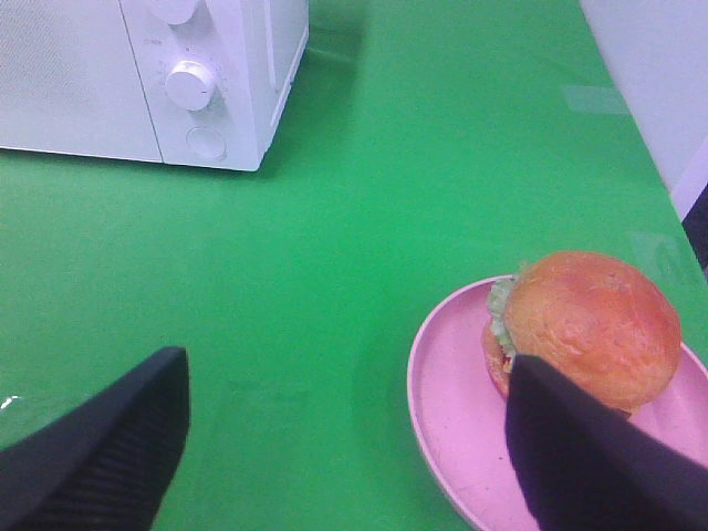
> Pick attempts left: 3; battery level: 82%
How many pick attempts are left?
3 pick attempts
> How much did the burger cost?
The photo can't tell us the burger's price.
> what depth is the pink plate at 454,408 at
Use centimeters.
37.0
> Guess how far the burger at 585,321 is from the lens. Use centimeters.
30.5
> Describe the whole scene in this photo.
A burger with a brown bun sits on a pink plate at the lower right of a green surface. A white boxy object with round knobs stands at the upper left, and part of another pale object shows at the upper right. Two dark, blurry gripper fingers reach in from the bottom edge.
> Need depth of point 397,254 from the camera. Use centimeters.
47.2
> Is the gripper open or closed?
It is open.
